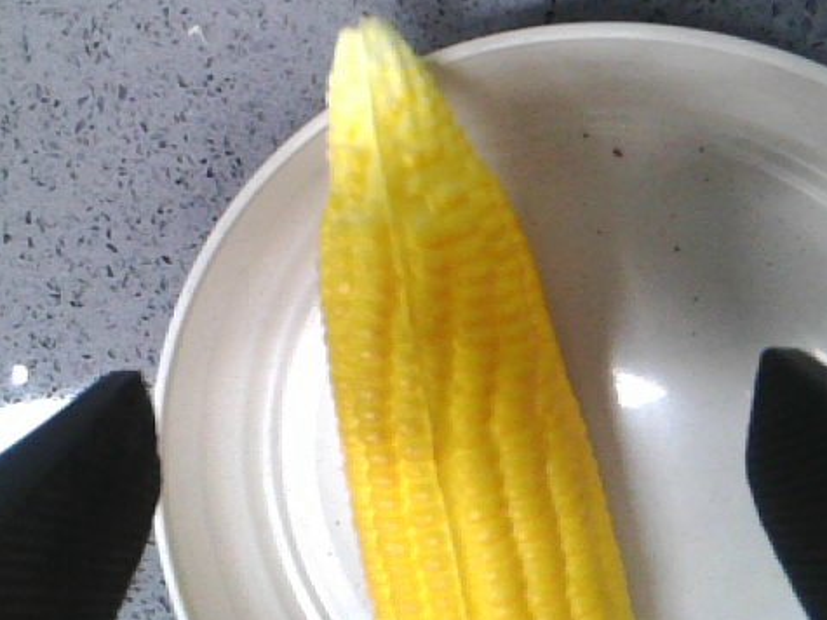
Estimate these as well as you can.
> Could you work out the full three-part move from my fingertips to the corn in mm?
7 right, 42 down, 22 forward
> lateral offset of the white plate from the gripper fingers in mm?
58 right
> Please tell me how far I should go up or down in the gripper's own frame to center on the white plate. Use mm.
7 up
